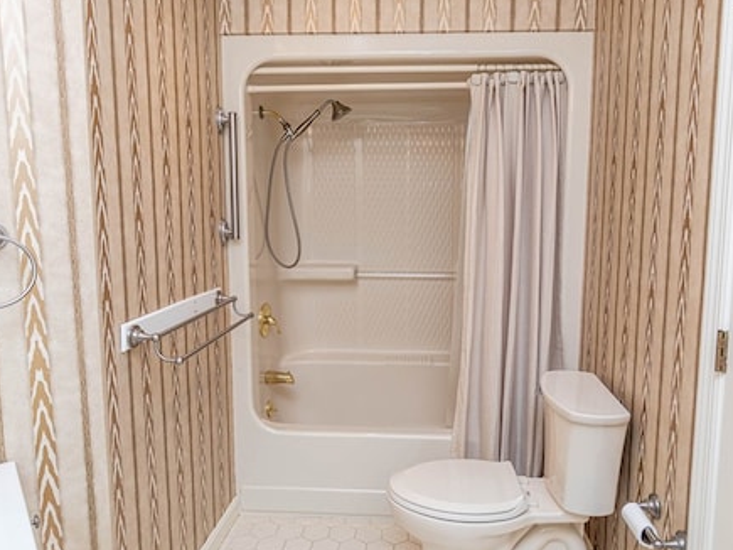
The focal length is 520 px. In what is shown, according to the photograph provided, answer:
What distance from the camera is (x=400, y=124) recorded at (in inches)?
115

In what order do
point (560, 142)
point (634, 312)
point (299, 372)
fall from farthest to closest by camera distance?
point (299, 372) > point (560, 142) > point (634, 312)

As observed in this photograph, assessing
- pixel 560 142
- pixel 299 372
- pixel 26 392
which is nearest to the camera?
pixel 26 392

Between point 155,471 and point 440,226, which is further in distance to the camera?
point 440,226

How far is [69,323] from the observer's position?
1.27 metres

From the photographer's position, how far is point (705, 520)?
1131 millimetres

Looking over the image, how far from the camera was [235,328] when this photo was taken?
2115mm

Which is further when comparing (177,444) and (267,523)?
(267,523)

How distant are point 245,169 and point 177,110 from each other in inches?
19.0

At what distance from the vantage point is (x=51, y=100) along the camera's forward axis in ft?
3.98

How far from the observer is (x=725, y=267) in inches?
41.7

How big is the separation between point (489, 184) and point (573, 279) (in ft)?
1.66

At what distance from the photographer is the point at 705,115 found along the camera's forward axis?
3.73 feet

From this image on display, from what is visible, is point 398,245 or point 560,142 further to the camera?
point 398,245

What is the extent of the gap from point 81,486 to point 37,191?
2.37ft

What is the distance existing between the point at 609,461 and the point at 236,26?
2.07 m

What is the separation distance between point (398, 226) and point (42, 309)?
2044 millimetres

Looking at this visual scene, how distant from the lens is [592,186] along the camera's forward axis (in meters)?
1.93

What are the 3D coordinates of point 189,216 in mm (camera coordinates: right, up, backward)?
(-610, 202, -1831)

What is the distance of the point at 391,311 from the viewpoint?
308 centimetres

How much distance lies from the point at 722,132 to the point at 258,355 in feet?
6.95

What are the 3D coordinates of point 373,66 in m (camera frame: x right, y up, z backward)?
(0.03, 0.85, -2.10)

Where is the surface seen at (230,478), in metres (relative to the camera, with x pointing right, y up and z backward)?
(-0.57, -0.86, -2.23)
